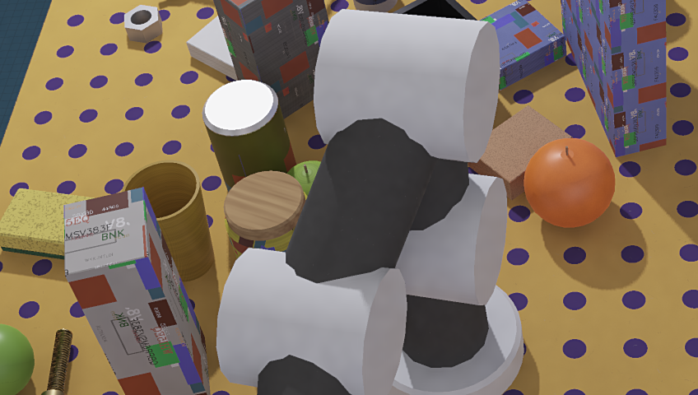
Input: Point 60,171 from the sponge at 35,223, distance?
A. 1.2 feet
B. 0.6 feet
C. 0.3 feet
Output: C
Input: checking depth order, the sponge at 35,223 or point 166,253 nearer the camera?
A. point 166,253
B. the sponge at 35,223
Output: A
Input: From the camera, how far is the cup at 186,223?
A. 4.3 feet
B. 2.1 feet
C. 8.9 feet
Output: A
Input: In terms of depth, which comes first from the camera: point 630,95 or the nut at 143,24?
A. point 630,95
B. the nut at 143,24
Output: A
Input: What is the Euclidean distance between the nut at 143,24 and the cup at 186,223?
A. 1.2 feet
B. 2.7 feet
Output: A
Input: farther from camera: point 345,206 than point 60,171?
A. Yes
B. No
Output: B
Input: What is the distance between the camera and the bolt at 59,363?
A. 4.3 feet
B. 6.1 feet
C. 2.1 feet
D. 3.0 feet
Output: A
Input: More than 2 feet between the camera and point 384,273?
A. Yes
B. No
Output: A
